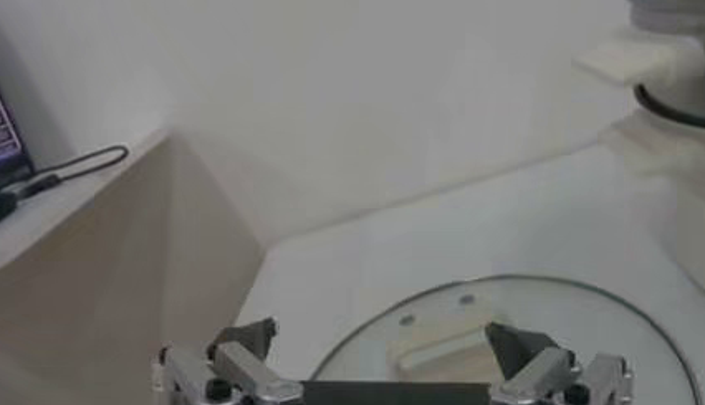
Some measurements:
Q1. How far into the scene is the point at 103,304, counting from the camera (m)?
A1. About 0.82 meters.

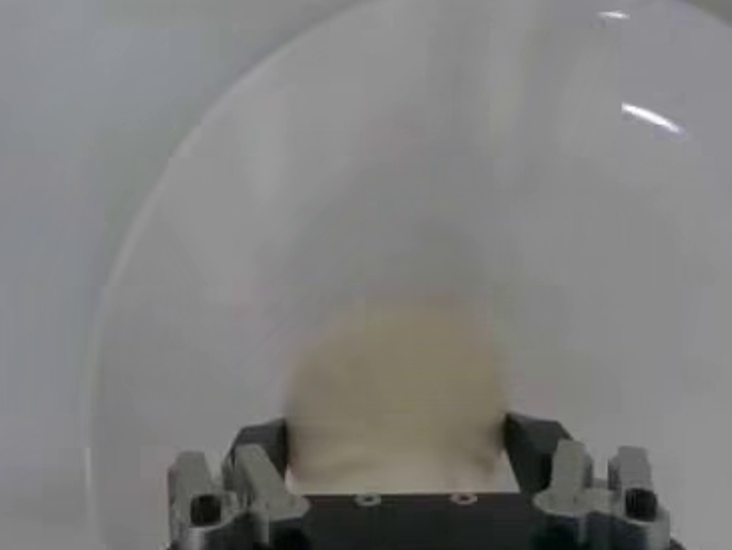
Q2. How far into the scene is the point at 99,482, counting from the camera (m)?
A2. About 0.22 meters.

